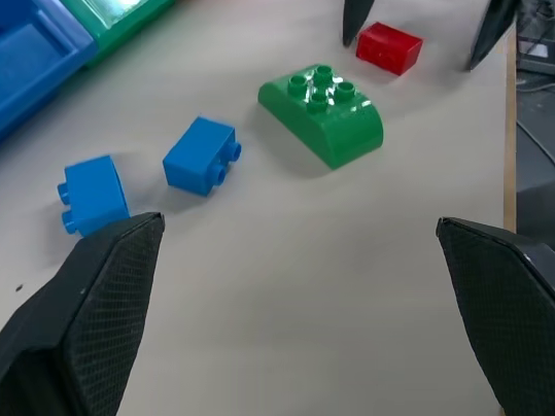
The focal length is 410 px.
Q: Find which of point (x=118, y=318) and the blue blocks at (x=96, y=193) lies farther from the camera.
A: The farther one is the blue blocks at (x=96, y=193).
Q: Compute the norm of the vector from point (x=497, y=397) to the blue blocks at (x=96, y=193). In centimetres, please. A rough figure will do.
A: Close to 15cm.
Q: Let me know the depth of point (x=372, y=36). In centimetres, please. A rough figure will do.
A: The depth is 24cm.
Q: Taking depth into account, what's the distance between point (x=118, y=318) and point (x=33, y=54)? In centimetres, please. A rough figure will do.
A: Approximately 16cm.
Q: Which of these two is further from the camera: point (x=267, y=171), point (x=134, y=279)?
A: Point (x=267, y=171) sits farther back.
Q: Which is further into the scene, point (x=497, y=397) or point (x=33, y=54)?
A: That's point (x=33, y=54).
